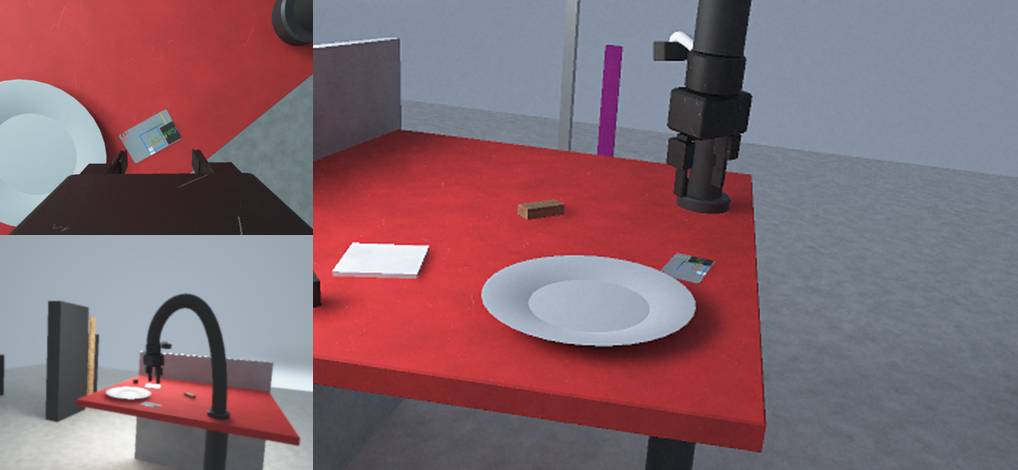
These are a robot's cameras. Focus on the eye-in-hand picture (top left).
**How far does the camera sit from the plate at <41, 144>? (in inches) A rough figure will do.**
10 inches

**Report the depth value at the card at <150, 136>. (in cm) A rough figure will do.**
25 centimeters

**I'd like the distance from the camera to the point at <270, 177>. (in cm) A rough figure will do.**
99 centimeters

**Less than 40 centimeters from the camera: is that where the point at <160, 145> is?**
yep

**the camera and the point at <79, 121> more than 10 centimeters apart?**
yep

